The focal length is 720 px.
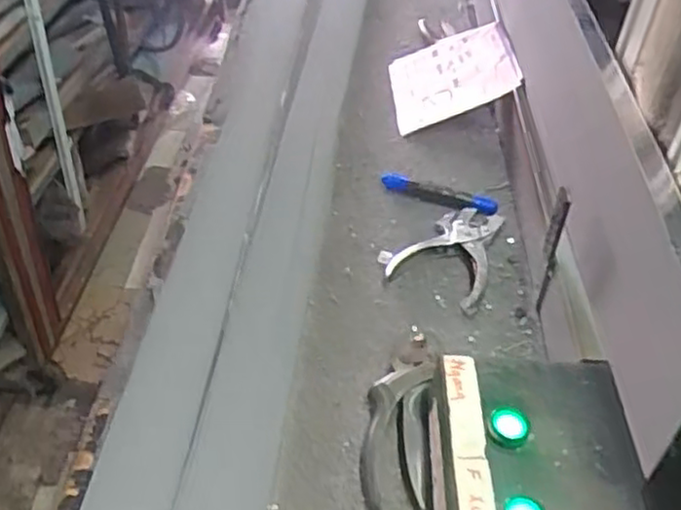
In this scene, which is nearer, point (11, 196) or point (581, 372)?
point (581, 372)

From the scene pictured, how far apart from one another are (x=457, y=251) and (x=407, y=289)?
0.076m

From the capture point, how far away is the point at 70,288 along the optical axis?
1.601m

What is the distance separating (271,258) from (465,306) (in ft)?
0.963

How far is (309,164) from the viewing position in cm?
89.2

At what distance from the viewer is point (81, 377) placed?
5.184 feet

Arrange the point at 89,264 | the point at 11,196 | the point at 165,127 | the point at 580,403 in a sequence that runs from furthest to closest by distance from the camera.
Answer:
the point at 165,127 > the point at 89,264 > the point at 11,196 > the point at 580,403

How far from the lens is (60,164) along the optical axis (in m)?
1.421

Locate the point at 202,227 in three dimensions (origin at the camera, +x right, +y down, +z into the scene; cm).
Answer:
(-19.4, -3.9, 99.5)

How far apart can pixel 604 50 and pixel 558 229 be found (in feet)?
0.700

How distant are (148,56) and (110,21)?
503 millimetres

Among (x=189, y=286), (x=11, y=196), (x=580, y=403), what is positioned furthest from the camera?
(x=11, y=196)

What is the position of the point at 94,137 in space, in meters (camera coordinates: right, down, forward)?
(-0.553, -0.264, 1.584)

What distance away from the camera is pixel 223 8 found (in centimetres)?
213.6

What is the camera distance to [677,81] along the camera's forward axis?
1.807ft

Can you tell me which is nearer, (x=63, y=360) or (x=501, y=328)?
(x=501, y=328)

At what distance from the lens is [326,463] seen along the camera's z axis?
572 mm

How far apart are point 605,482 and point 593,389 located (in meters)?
0.079

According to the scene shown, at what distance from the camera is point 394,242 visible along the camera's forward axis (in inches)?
30.18

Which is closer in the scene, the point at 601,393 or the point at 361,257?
the point at 601,393

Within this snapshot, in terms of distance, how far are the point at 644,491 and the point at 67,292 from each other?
4.598 feet

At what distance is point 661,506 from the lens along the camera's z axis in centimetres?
46.9

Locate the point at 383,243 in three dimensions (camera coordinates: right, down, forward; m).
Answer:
(0.046, -0.012, 0.770)
